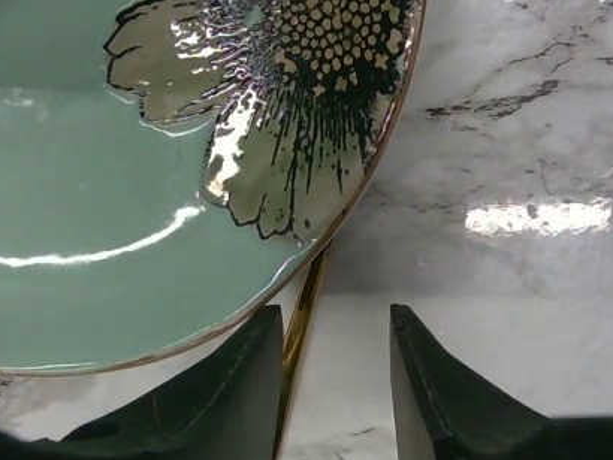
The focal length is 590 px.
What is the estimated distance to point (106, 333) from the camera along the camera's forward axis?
0.151 metres

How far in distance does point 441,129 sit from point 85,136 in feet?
0.276

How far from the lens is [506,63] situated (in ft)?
0.429

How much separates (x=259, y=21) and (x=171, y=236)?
55 millimetres

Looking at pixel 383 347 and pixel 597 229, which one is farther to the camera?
pixel 383 347

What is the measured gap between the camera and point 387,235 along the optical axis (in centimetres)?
15.3

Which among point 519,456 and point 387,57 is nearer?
point 519,456

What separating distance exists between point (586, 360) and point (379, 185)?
79 mm

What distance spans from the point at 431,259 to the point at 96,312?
0.086 m

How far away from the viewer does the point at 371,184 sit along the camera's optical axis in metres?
0.148

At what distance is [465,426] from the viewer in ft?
0.237

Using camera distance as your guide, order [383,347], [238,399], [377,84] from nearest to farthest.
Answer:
[238,399], [377,84], [383,347]

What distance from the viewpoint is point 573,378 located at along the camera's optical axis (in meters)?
0.162

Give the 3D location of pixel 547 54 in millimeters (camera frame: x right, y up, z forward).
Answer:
(55, 40, 129)

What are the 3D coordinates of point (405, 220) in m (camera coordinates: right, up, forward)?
(0.026, 0.002, 0.150)

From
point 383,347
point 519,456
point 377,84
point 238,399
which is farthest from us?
point 383,347

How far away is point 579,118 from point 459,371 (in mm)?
73

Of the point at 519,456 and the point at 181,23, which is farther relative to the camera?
the point at 181,23

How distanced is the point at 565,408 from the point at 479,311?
44 millimetres

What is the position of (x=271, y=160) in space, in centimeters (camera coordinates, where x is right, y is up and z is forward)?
(-0.8, 1.5, 13.2)

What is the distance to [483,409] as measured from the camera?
0.079 metres

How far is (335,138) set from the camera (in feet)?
0.408

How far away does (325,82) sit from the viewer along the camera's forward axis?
0.122 metres
